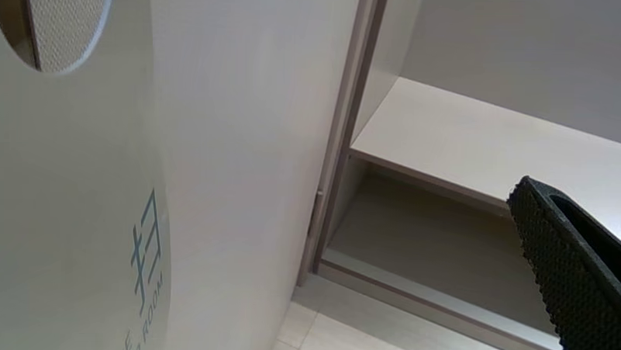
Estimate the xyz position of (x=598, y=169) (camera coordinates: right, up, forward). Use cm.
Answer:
(67.6, 1.0, 123.8)

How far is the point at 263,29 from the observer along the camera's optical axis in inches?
16.10

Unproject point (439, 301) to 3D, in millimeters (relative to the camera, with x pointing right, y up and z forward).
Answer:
(315, -312, 1246)

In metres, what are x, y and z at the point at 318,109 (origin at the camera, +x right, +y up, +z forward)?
(0.010, 0.100, 0.800)

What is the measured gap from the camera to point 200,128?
0.331 m

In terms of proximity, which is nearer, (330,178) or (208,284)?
(208,284)

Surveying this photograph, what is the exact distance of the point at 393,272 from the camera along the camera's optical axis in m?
1.296

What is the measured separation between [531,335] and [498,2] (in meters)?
0.816

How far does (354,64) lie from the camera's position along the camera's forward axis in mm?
964

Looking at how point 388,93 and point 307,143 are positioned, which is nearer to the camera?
point 307,143

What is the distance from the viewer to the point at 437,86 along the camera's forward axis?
4.784 ft

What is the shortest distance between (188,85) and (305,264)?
97.8 cm

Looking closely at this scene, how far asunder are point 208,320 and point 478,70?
1.141 metres

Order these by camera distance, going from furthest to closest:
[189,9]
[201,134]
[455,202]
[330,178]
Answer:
[455,202], [330,178], [201,134], [189,9]

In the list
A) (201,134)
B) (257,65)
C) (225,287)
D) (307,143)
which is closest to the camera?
(201,134)

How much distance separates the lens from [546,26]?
1303mm

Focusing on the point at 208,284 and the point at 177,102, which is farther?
the point at 208,284

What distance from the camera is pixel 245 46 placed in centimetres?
37.4

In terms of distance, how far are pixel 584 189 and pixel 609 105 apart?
30.6 cm

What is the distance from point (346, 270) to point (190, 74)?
1044 mm

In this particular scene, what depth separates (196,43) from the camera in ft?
0.957

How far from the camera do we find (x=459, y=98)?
1.422 metres

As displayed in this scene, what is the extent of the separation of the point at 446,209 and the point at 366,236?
30.6cm
